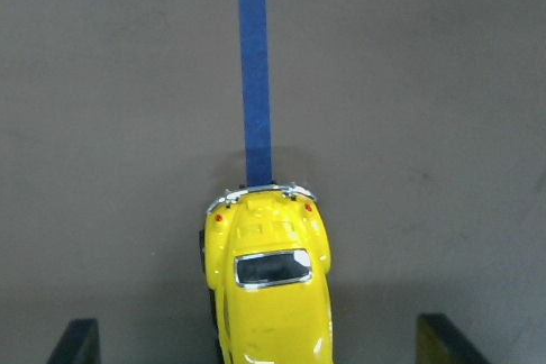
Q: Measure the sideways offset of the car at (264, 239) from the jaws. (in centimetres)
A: Right 0.5cm.
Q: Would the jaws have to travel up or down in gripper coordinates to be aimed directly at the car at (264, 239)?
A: Up.
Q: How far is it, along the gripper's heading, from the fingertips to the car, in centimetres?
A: 2.4cm.
